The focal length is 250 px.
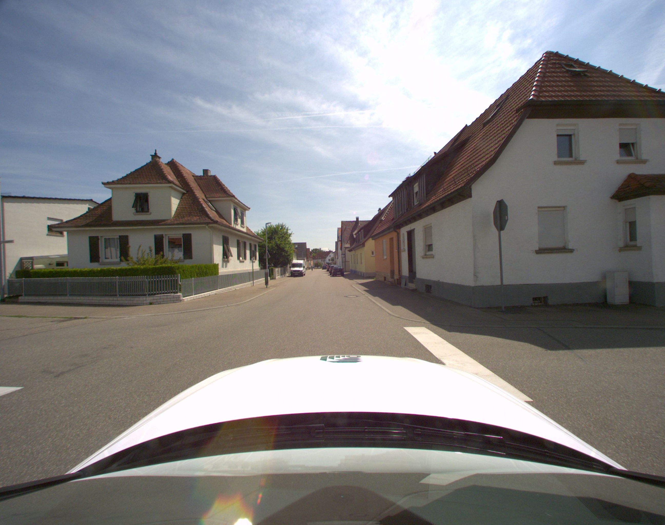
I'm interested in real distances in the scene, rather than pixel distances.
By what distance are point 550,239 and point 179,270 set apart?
1501cm

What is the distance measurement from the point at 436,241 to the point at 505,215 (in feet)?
9.03

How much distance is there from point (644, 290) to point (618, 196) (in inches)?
115

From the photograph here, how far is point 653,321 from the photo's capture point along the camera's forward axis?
5775 millimetres

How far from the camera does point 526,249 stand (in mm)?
7959

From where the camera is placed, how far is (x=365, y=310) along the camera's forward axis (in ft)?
27.5

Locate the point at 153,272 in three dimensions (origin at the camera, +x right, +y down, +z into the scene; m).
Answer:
(-8.29, 0.53, 11.21)

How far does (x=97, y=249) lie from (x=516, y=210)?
22578mm

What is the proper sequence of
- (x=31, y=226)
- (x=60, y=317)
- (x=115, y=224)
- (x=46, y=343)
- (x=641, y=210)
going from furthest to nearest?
(x=31, y=226) → (x=115, y=224) → (x=60, y=317) → (x=641, y=210) → (x=46, y=343)

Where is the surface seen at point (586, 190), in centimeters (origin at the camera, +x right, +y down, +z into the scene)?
(807, -227, 806)

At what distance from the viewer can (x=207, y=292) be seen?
44.8 ft

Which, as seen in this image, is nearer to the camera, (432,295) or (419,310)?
(419,310)

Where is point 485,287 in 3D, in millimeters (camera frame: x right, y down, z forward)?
(4642, 811, 7802)

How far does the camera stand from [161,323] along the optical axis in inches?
275

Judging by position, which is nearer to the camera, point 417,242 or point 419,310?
point 419,310

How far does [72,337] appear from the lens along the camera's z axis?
5793 mm

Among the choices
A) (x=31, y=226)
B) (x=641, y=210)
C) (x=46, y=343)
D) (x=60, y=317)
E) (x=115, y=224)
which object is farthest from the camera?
(x=31, y=226)

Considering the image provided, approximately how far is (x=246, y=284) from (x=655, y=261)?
2065cm

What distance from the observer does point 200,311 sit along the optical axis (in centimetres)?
900

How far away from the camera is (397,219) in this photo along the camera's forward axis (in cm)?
1525

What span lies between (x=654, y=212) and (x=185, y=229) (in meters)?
21.2

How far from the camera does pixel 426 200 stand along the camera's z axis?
454 inches

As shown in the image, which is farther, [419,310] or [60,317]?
[60,317]
